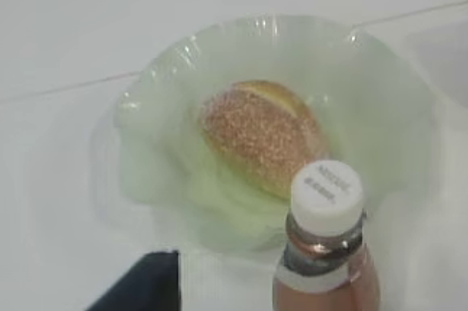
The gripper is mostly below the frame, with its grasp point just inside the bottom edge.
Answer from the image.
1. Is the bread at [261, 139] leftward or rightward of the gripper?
To grasp the bread at [261, 139], the jaws have to slide left.
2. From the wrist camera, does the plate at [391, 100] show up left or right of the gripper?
To center on the plate at [391, 100], the arm must translate right.
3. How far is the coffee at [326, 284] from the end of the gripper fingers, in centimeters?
Straight-line range from the fingertips to the coffee at [326, 284]: 21.6cm.
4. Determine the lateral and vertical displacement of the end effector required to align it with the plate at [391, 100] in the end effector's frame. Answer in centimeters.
In the gripper's frame, pointing the fingers straight at the plate at [391, 100] calls for a shift of 5.0cm right and 10.3cm down.
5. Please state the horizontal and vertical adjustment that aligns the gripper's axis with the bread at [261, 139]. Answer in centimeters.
The sideways and vertical offset from the gripper's axis to the bread at [261, 139] is 4.1cm left and 10.9cm down.
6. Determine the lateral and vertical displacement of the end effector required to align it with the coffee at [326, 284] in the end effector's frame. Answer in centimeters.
Aligning the claw with the coffee at [326, 284] in the gripper frame takes 0.1cm right and 12.0cm down.
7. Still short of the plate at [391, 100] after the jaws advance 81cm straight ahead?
No
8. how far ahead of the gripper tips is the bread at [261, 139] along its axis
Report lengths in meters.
In the gripper's forward direction, the gap from the tips to the bread at [261, 139] measures 0.325m.
